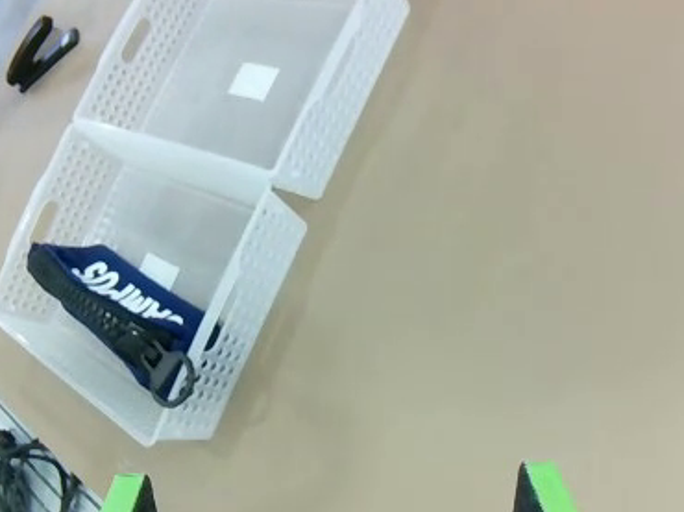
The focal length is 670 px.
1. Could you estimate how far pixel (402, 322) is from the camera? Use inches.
18.7 inches
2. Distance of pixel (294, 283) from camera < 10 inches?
no
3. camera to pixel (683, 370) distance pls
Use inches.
14.6 inches
